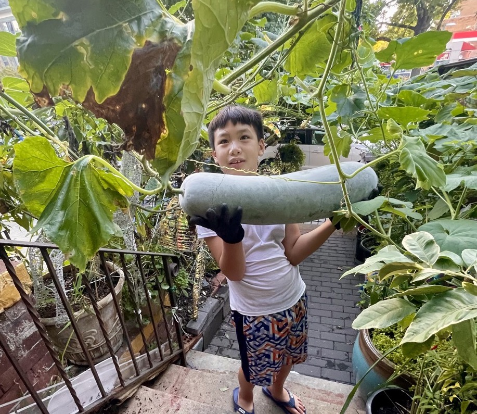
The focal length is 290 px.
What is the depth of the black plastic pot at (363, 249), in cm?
310.9
